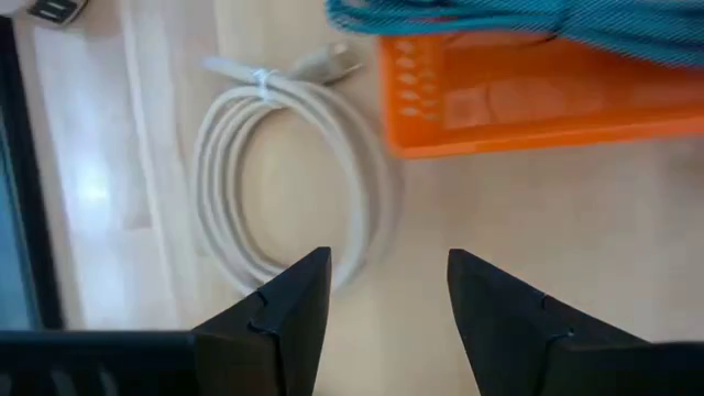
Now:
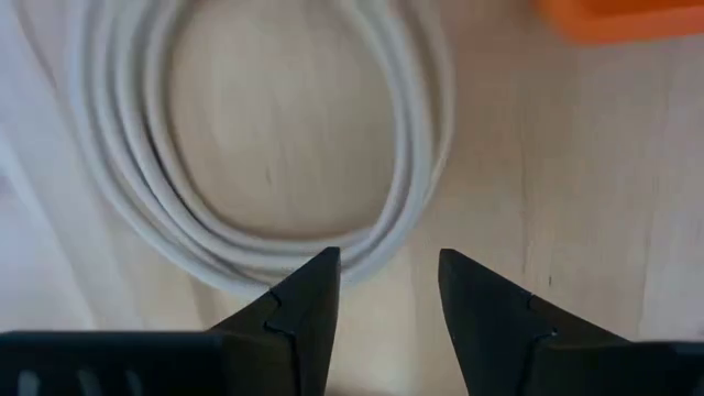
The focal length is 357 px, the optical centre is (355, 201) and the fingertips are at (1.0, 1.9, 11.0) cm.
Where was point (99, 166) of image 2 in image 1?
[197, 218]
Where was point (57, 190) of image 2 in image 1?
[173, 228]
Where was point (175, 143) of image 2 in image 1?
[239, 202]
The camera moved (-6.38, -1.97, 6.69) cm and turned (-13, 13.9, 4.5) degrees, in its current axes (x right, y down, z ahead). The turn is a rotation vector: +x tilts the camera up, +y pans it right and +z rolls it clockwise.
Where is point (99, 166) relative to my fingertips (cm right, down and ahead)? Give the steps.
Same point in image 1: (197, 218)
Lens distortion: small
Corrected for the turn = (197, 218) rotated by (13, -13.9, -4.5) degrees = (74, 151)
Parallax in x = 74 − 99 = -25 px
Pixels from centre = 74 − 355 = -281 px
Depth = (focal length × move right − pixels from centre × move ahead) ÷ parallax = (357 × (-6.38) − (-281) × 6.69) ÷ (-25) = (-2277.66 − (-1879.89)) ÷ (-25) = -397.77 ÷ (-25) = 15.9 cm
Right of the camera = (x − centre x) × depth ÷ focal length = (99 − 355) × 15.9 ÷ 357 = -11.4 cm
Down from the camera = (y − centre y) × depth ÷ focal length = (166 − 201) × 15.9 ÷ 357 = -1.6 cm
From the fingertips = (right, down, depth) − fingertips = (-11.4, -1.6, 15.9) − (1.0, 1.9, 11.0) = (-12.4, -3.5, 4.9) cm
Would the fingertips close on that exact spot? no
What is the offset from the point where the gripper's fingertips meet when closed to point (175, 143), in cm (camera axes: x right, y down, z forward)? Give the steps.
Same point in image 1: (239, 202)
Lens distortion: small
Corrected for the turn = (239, 202) rotated by (13, -13.9, -4.5) degrees = (125, 129)
Parallax in x = 125 − 175 = -50 px
Pixels from centre = 125 − 355 = -230 px
Depth = (focal length × move right − pixels from centre × move ahead) ÷ parallax = (357 × (-6.38) − (-230) × 6.69) ÷ (-50) = (-2277.66 − (-1538.7)) ÷ (-50) = -738.96 ÷ (-50) = 14.8 cm
Right of the camera = (x − centre x) × depth ÷ focal length = (175 − 355) × 14.8 ÷ 357 = -7.5 cm
Down from the camera = (y − centre y) × depth ÷ focal length = (143 − 201) × 14.8 ÷ 357 = -2.4 cm
From the fingertips = (right, down, depth) − fingertips = (-7.5, -2.4, 14.8) − (1.0, 1.9, 11.0) = (-8.5, -4.3, 3.8) cm
Would the fingertips close on that exact spot? no
